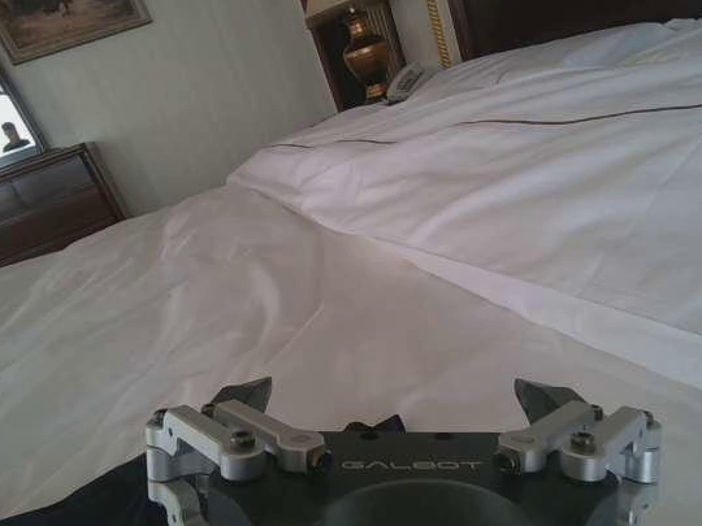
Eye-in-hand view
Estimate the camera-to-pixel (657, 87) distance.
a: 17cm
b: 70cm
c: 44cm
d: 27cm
c
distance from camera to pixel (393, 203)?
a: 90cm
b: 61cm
b
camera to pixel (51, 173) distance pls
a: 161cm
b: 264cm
b
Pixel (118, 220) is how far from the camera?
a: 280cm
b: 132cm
a
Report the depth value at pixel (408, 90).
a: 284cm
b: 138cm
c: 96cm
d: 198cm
d
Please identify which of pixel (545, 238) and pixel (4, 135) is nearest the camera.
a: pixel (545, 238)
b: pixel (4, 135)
a
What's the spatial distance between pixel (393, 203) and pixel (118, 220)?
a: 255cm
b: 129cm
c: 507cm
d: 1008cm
a
